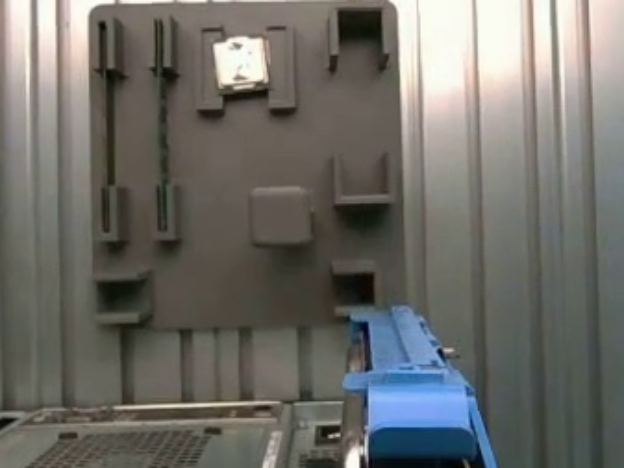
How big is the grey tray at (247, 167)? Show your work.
True span ≈ 21.9 cm
Edge pixels: (243, 2), (249, 329)
Apparent span = √((249 − 243)² + (329 − 2)²) = 327 px
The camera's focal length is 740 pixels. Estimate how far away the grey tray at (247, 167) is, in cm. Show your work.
Distance from the camera = focal length × true span / apparent span = 740 × 21.9 / 327 = 49.6 cm
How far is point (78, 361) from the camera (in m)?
0.489
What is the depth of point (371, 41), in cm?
49.6
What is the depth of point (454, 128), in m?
0.506
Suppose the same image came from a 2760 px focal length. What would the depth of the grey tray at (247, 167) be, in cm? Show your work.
Distance from the camera = focal length × true span / apparent span = 2760 × 21.9 / 327 = 184.8 cm
